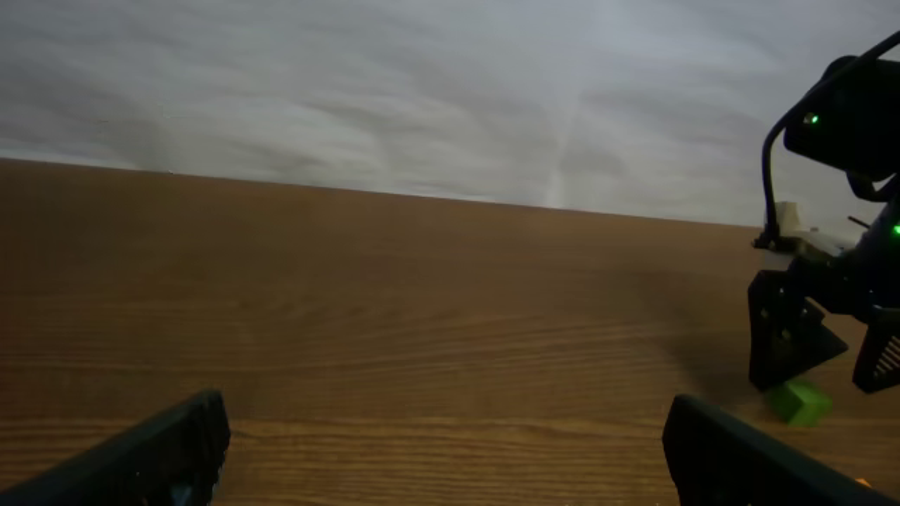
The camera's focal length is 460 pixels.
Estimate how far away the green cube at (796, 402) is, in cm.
35.5
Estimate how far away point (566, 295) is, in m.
0.474
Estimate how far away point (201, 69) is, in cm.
53.0
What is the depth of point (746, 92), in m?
0.615
